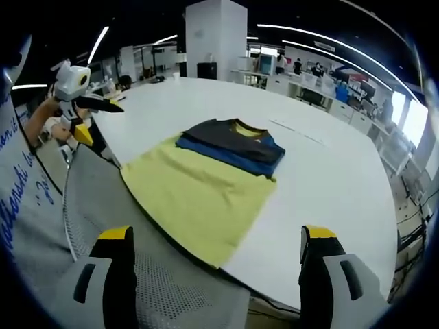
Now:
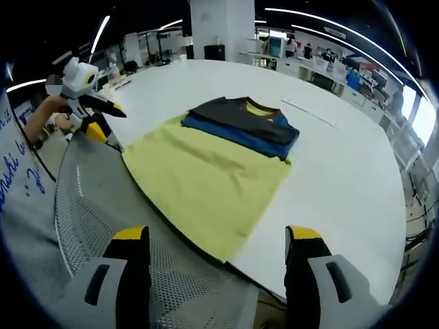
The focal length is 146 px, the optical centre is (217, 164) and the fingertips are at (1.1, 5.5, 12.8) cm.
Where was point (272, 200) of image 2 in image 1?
[259, 214]
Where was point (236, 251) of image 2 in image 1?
[228, 258]
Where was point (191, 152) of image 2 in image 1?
[185, 172]
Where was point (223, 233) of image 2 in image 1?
[216, 243]
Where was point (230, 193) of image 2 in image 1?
[221, 209]
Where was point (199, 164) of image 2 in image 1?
[192, 182]
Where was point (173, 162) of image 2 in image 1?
[169, 180]
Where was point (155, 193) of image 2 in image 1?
[152, 208]
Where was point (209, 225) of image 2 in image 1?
[203, 237]
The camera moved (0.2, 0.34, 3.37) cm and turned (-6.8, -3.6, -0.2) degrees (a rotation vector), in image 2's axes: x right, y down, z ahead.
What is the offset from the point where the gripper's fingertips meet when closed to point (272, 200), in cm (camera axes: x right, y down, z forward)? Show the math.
In image 1: (259, 214)
Lens distortion: small
With the camera's turn undone = (259, 214) rotated by (6.8, 3.6, 0.2) degrees = (267, 196)
Shift in x = 267 - 272 = -5 px, too small to triangulate
Depth by eye ≈ 24.6 cm
Right of the camera ≈ 10.1 cm
Down from the camera ≈ 6.5 cm
From the fingertips = (right, down, depth) - fingertips = (10.1, 6.5, 24.6) - (1.1, 5.5, 12.8) = (9.0, 1.0, 11.8) cm
Between the fingers? no
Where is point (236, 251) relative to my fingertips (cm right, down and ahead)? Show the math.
In image 1: (228, 258)
Lens distortion: too large to triangulate
Depth by eye ≈ 19.1 cm
Right of the camera ≈ 2.9 cm
Down from the camera ≈ 13.1 cm
From the fingertips = (right, down, depth) - fingertips = (2.9, 13.1, 19.1) - (1.1, 5.5, 12.8) = (1.8, 7.6, 6.3) cm
Between the fingers? no
